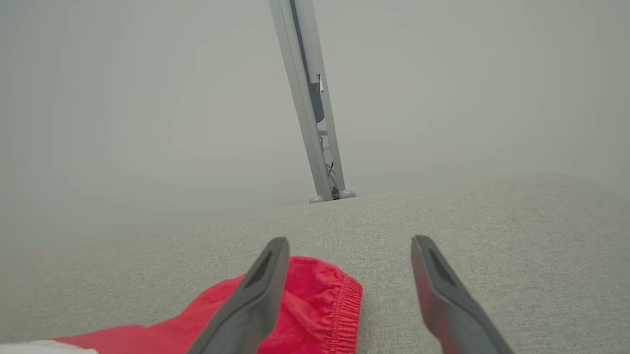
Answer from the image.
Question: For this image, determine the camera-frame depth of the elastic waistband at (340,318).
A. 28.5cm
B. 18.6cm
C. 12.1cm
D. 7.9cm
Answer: B. 18.6cm

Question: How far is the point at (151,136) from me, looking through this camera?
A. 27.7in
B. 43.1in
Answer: A. 27.7in

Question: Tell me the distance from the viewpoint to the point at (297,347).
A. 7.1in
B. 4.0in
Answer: A. 7.1in

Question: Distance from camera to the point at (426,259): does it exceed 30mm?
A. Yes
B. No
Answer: A. Yes

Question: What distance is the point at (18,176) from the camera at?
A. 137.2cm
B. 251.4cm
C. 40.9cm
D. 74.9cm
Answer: D. 74.9cm

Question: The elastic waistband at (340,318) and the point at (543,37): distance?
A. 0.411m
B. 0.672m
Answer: B. 0.672m

